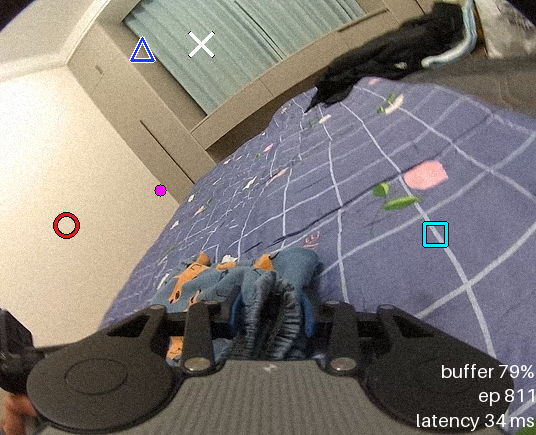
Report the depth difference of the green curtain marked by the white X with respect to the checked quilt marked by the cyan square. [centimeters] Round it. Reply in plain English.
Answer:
Approximately 161 cm.
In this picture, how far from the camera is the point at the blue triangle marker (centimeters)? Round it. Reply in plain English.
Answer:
Roughly 167 cm.
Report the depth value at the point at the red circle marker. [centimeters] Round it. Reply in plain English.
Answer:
Somewhere near 118 cm.
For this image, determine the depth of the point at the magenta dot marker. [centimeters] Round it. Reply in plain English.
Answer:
Depth: 205 cm.
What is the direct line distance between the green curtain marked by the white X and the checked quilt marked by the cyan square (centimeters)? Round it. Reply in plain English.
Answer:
It's about 249 cm.
